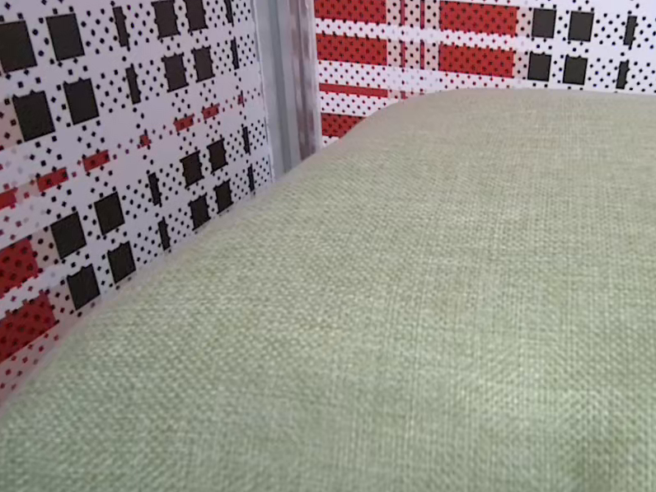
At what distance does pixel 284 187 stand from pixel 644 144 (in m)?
0.157

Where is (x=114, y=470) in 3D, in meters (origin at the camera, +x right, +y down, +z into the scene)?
(-0.055, 0.057, 0.170)

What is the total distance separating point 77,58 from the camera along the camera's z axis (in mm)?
367

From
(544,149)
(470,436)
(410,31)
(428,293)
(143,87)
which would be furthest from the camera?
(410,31)

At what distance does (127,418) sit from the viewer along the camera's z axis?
0.172 m

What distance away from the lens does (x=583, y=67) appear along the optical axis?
43.6 cm

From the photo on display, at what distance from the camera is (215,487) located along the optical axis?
0.163 m

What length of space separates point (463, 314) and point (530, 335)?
21 millimetres

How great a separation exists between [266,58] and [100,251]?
219mm

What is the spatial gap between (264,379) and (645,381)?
108mm

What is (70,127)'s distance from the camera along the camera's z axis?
0.371 meters

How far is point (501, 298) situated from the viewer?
16.7cm

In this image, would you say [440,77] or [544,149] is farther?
[440,77]

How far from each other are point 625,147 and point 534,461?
14.6cm

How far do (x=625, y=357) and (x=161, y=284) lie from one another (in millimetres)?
147

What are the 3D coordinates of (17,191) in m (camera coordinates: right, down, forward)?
(-0.160, -0.028, 0.351)

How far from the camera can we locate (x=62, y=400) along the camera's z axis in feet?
0.579

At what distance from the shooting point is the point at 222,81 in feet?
1.601

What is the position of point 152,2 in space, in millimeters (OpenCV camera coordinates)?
(-109, -152, 406)

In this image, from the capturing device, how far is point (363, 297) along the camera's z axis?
17.7cm

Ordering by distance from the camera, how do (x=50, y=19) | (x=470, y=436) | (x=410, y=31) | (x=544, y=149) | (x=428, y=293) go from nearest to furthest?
(x=470, y=436)
(x=428, y=293)
(x=544, y=149)
(x=50, y=19)
(x=410, y=31)

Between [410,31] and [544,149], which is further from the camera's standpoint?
[410,31]

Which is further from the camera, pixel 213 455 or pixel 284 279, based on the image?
pixel 284 279
